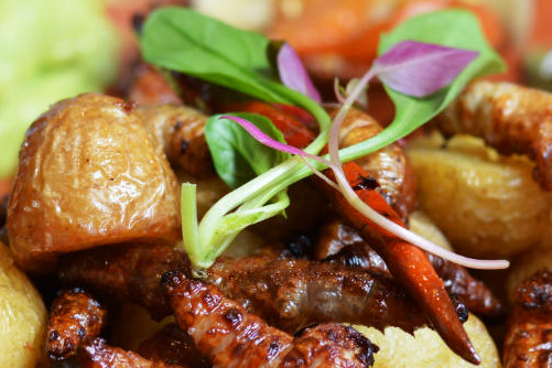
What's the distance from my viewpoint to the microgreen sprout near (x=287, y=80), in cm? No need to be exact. That's 32 cm.
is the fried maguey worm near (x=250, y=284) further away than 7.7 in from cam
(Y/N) Y
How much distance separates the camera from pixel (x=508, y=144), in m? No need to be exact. Estimated at 0.32 m.
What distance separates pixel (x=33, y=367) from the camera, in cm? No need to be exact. It's 30 cm away.
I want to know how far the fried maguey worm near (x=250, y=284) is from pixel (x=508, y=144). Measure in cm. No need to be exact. Around 5 cm.
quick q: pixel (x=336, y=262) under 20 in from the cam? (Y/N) Y
